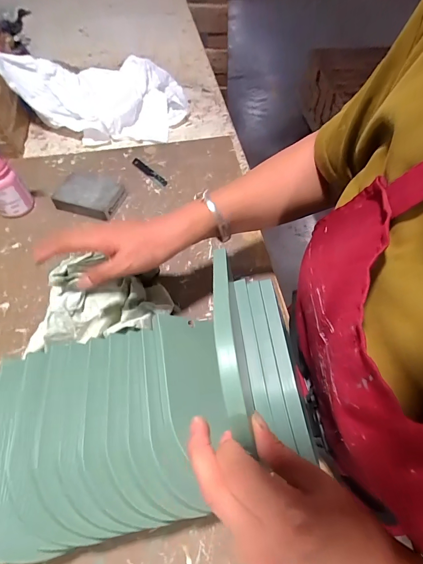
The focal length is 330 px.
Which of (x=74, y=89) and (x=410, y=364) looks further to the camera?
(x=74, y=89)

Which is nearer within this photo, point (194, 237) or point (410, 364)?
point (410, 364)

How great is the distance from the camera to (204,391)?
33.7 cm

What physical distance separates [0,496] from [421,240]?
39.7 cm

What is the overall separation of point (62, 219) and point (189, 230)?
0.32 meters

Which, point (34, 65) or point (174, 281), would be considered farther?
point (34, 65)

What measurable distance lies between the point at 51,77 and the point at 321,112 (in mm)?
1683

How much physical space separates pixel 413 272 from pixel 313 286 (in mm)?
80

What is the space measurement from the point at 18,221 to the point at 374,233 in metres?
0.58

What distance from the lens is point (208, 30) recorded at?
4.213ft

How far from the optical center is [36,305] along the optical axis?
50.1 centimetres

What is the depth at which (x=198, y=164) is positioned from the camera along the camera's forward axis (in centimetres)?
67.0

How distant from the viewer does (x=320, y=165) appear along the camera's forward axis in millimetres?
359

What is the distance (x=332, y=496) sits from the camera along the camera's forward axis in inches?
7.16

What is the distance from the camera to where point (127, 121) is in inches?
29.63

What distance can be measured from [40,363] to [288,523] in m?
0.29

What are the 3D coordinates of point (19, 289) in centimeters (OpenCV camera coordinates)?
(-28.2, 1.5, 52.1)

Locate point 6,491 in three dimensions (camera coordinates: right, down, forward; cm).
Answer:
(-18.1, 18.9, 29.6)

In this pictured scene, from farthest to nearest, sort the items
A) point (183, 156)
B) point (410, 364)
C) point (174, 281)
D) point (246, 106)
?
point (246, 106) → point (183, 156) → point (174, 281) → point (410, 364)

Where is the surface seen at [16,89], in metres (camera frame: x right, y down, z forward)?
(-0.377, -0.372, 0.726)

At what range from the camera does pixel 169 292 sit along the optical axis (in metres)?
0.50

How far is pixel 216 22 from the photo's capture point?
1.27m

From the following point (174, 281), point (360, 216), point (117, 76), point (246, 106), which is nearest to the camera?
point (360, 216)
